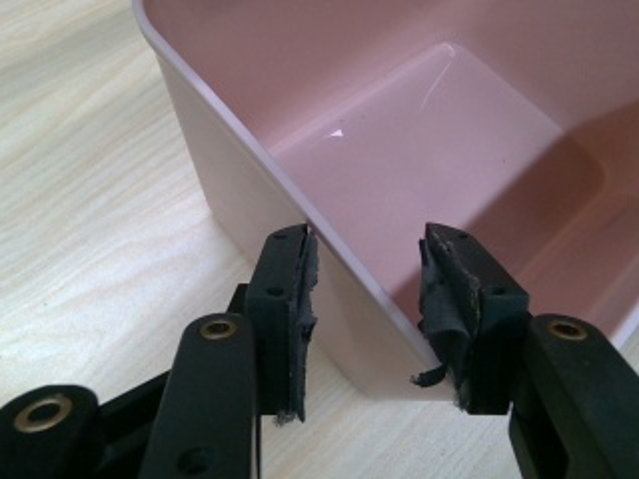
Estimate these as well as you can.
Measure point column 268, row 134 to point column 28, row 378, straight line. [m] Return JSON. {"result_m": 0.168}
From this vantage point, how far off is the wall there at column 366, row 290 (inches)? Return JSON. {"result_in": 3.3}
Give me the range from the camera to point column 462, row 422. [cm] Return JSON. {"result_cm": 20.4}
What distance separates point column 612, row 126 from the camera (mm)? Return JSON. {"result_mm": 250}
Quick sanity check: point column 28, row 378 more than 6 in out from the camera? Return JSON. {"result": true}
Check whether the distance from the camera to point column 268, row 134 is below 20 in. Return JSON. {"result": true}
